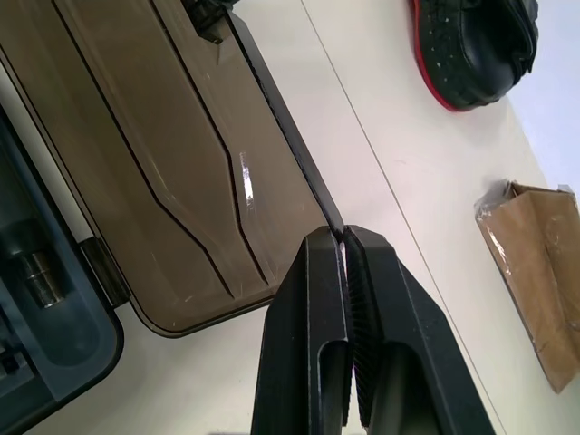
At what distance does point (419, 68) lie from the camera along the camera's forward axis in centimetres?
38.5

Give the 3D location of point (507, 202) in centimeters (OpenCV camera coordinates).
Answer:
(23.2, -1.6, 37.2)

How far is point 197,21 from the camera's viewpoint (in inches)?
4.47

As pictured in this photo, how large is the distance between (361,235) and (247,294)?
6.3 cm

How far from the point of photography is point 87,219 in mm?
141

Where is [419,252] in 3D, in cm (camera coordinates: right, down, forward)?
(11.4, 3.0, 30.4)

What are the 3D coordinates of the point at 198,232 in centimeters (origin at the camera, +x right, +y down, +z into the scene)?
(-3.2, 0.6, 13.3)

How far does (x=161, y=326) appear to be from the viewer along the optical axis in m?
0.143

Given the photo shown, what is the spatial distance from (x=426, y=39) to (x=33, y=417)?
1.335 feet

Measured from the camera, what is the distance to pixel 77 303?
131mm

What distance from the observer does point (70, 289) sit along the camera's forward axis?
0.131 m

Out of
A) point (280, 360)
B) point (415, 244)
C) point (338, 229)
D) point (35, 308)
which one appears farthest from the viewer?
point (415, 244)

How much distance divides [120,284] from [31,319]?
0.030 metres

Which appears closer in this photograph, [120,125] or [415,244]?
[120,125]

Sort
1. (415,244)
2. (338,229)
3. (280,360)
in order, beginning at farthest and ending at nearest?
(415,244) > (338,229) > (280,360)

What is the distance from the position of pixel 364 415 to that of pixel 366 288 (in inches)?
0.94

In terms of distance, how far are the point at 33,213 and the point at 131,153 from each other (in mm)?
42

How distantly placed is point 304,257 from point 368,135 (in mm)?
250

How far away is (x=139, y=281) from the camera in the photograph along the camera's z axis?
5.55 inches

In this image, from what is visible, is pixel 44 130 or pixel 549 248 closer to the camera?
pixel 44 130

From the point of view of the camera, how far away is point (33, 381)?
0.381 ft

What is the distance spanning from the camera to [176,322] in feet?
0.467

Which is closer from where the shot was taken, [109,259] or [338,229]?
[338,229]
